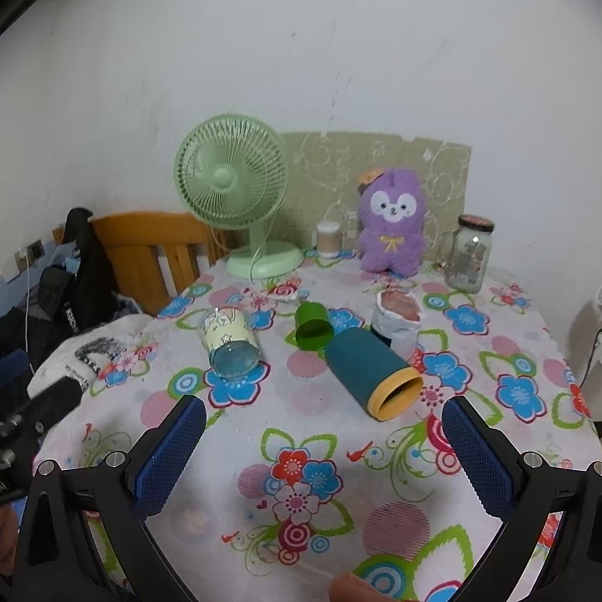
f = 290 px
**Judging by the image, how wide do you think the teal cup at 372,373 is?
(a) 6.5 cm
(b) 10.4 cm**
(a)

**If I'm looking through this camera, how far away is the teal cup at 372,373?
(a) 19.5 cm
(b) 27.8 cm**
(b)

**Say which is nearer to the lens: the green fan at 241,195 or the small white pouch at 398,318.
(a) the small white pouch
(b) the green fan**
(a)

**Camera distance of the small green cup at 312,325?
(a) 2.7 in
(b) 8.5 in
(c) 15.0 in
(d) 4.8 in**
(c)

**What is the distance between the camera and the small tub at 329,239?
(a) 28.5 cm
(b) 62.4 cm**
(b)

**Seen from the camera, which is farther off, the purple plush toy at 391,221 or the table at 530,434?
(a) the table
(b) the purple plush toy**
(b)

